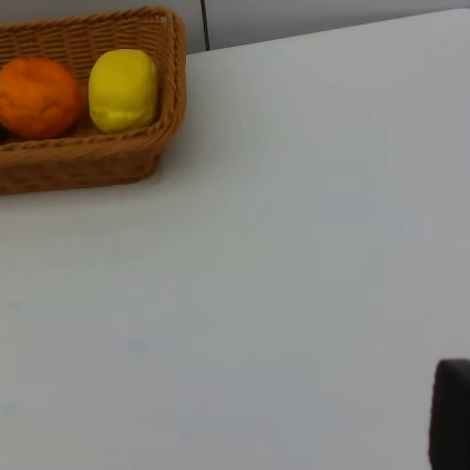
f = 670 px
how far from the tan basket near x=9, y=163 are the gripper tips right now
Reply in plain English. The gap between the jaw tips and the tan basket is about 412 mm.
